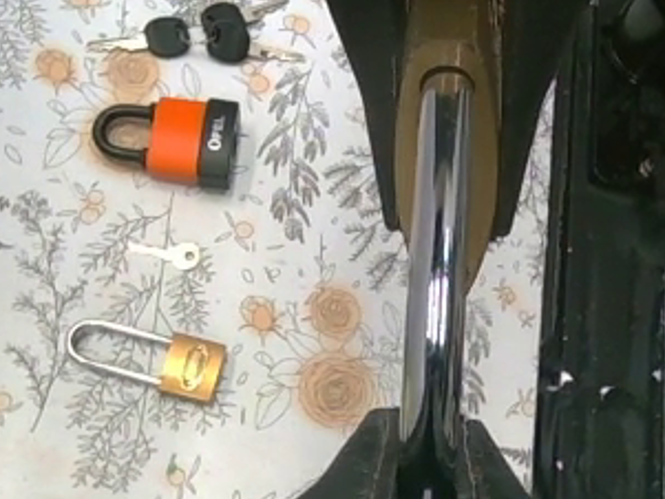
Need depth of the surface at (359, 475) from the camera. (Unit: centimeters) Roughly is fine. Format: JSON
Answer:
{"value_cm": 11}
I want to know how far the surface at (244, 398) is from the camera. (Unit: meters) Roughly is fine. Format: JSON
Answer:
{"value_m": 0.43}
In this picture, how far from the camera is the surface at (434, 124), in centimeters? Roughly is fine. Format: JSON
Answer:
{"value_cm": 13}
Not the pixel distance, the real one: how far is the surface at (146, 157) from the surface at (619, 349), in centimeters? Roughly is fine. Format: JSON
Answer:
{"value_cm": 28}
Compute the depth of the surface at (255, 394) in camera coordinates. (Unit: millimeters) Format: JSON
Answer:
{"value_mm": 434}
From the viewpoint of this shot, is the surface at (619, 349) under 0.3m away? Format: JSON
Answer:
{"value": false}
